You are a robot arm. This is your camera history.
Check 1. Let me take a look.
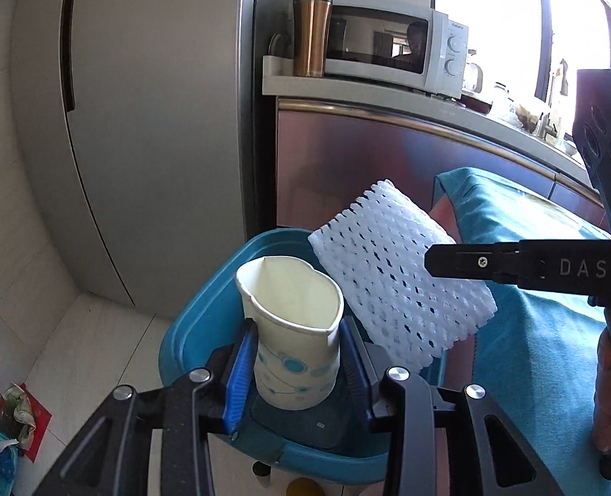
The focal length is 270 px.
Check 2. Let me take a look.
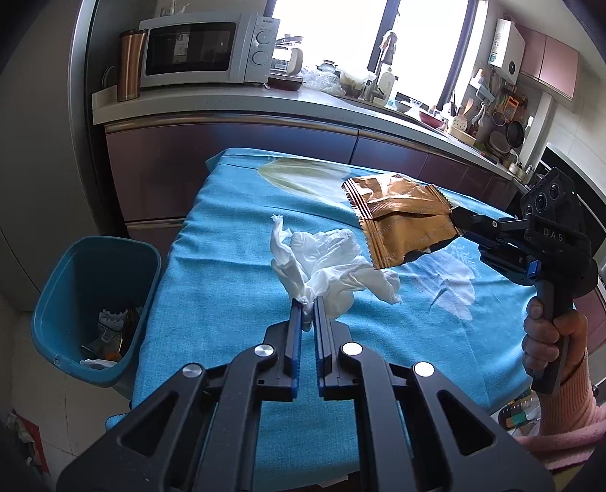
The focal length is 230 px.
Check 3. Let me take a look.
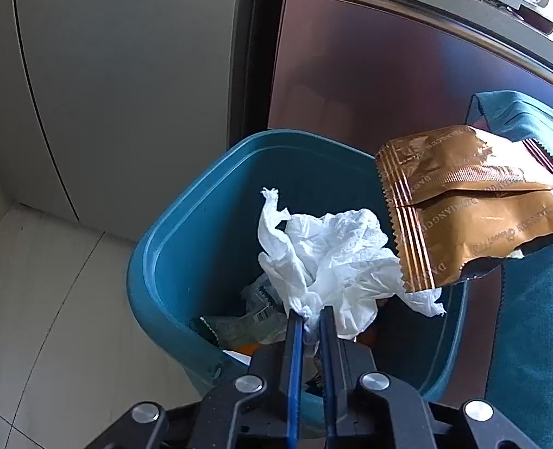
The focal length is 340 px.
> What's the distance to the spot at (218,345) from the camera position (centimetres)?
27.5cm
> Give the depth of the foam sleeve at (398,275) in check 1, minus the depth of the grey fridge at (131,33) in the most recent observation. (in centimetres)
-31.1cm
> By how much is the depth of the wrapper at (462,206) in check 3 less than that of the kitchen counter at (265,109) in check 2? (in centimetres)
40.6cm
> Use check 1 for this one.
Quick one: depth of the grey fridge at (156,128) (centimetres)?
44.9cm
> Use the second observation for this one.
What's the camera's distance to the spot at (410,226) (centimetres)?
16.2cm
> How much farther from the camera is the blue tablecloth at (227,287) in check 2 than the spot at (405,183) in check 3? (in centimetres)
7.2cm
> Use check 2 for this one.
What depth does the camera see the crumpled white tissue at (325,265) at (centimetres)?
13.5cm
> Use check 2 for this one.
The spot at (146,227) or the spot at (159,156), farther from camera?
the spot at (146,227)
